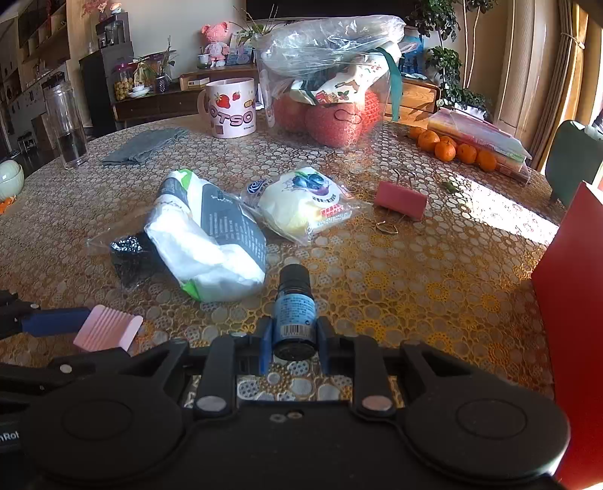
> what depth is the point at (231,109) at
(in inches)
15.1 inches
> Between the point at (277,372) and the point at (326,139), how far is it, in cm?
32.3 centimetres
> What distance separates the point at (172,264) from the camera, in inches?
5.6 inches
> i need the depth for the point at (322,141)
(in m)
0.373 metres
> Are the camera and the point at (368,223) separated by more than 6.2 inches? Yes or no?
yes
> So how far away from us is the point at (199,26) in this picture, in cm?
149.6 centimetres
